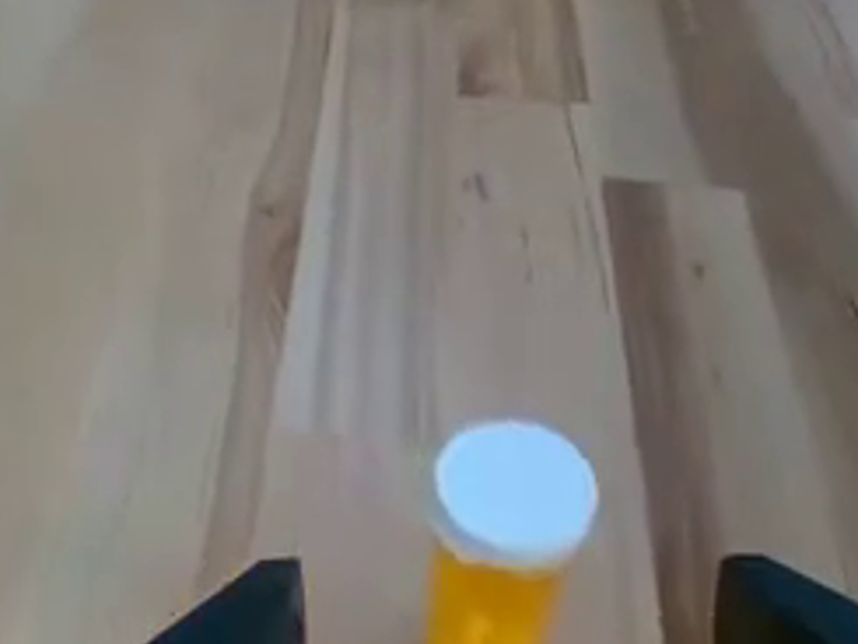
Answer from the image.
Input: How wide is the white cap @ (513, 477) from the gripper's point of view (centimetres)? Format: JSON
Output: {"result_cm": 2.6}
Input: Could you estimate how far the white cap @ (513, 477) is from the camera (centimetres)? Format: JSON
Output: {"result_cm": 18.3}
